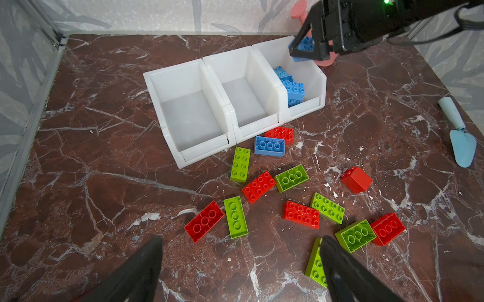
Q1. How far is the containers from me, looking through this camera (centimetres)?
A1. 35.6 centimeters

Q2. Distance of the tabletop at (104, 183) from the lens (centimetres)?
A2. 31.7 centimeters

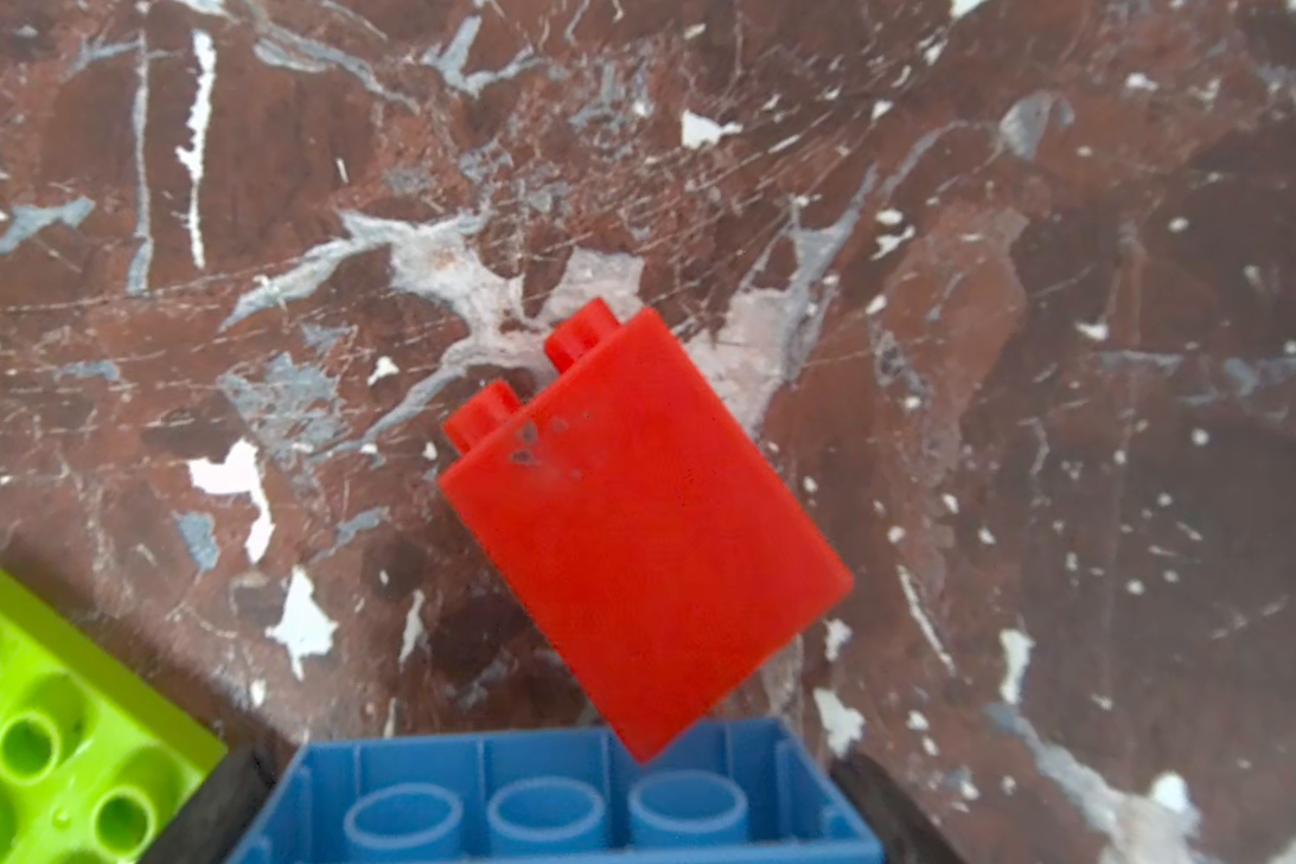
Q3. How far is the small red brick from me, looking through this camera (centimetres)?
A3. 9.3 centimeters

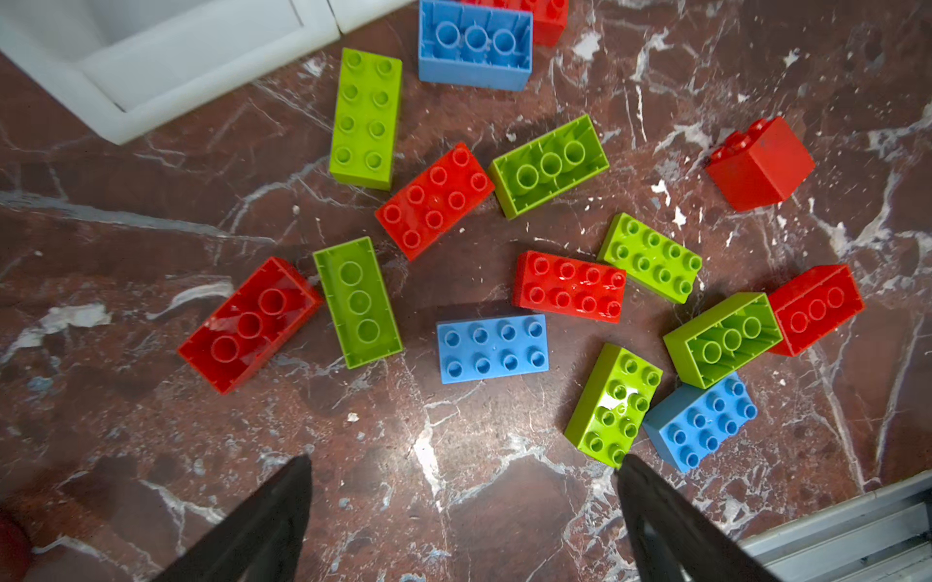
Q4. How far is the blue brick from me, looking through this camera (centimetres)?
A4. 18.8 centimeters

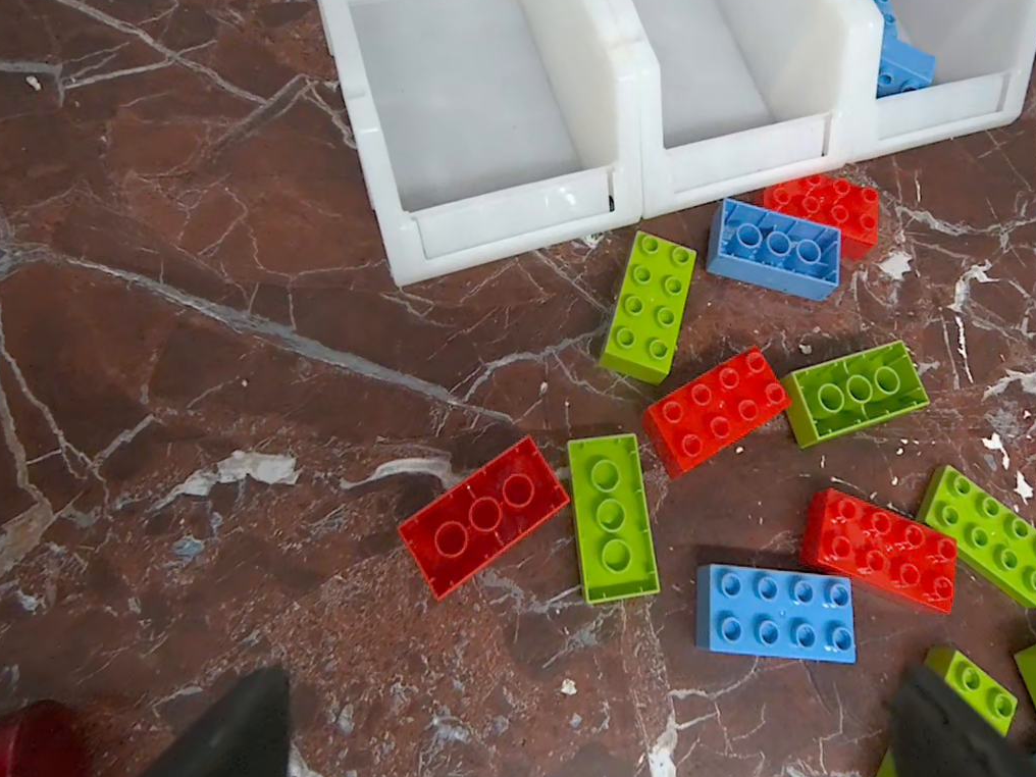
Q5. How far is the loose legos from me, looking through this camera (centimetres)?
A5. 31.6 centimeters

